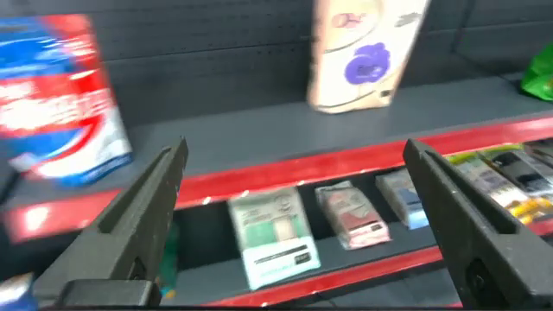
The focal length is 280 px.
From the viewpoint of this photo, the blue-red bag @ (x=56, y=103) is 0.35 m away.
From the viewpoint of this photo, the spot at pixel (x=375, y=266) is 0.74 m away.
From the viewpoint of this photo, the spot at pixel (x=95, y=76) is 0.34 m away.
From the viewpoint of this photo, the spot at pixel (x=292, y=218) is 0.74 m away.
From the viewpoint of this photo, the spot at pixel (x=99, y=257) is 0.07 m away.
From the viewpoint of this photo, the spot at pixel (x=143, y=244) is 0.09 m away.
